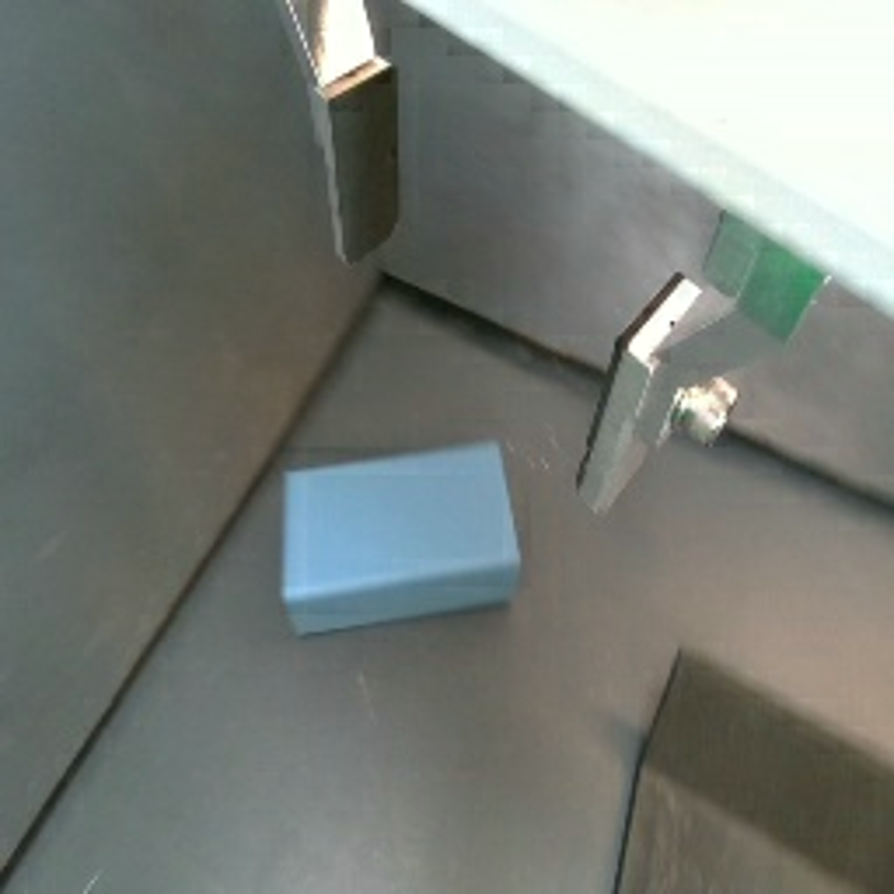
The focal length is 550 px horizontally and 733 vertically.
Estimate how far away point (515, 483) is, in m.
0.288
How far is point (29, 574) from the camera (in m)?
0.212
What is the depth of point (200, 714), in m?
0.233
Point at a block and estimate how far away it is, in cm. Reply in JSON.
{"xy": [413, 536], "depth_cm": 23.9}
